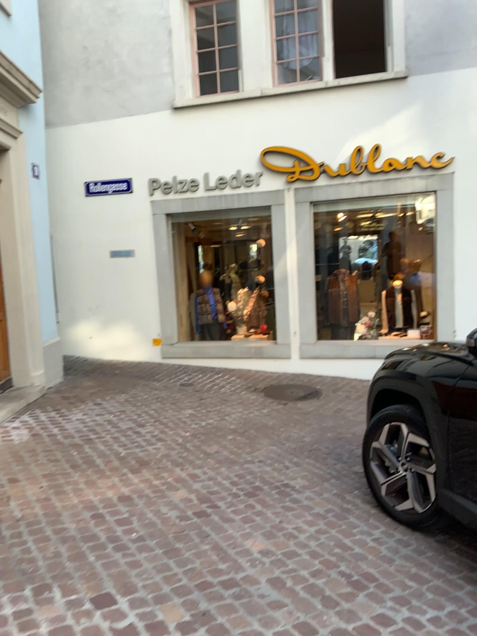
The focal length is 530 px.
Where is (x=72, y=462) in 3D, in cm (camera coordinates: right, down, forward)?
(-119, 103, 377)

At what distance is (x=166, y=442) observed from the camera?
4.33 metres

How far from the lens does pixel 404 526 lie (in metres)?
3.08

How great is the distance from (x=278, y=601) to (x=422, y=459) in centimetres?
116

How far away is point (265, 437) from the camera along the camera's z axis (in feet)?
15.2

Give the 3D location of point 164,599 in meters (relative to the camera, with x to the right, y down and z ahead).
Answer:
(-0.32, 1.21, 2.27)

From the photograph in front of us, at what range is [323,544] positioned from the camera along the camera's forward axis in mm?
2832

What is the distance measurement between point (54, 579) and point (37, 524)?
0.55 metres

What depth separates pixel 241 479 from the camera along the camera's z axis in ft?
12.0

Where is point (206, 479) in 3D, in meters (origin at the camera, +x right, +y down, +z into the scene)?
(-0.23, 1.11, 3.61)

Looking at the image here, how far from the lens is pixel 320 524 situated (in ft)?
10.0

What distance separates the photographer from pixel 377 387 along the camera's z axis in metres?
3.28

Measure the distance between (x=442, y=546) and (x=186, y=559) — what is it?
139 cm

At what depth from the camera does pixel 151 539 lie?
2.75 metres

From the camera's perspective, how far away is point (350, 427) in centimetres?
499
